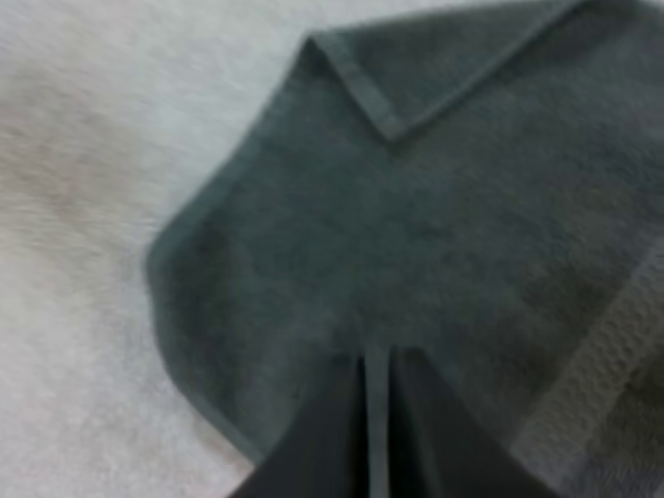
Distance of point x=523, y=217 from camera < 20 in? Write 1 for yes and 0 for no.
1
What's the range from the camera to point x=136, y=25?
16.2 in
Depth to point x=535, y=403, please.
11.2 in
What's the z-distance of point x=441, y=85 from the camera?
12.9 in
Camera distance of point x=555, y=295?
11.4 in
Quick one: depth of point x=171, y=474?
13.5 in
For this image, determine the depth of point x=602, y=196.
11.4 in
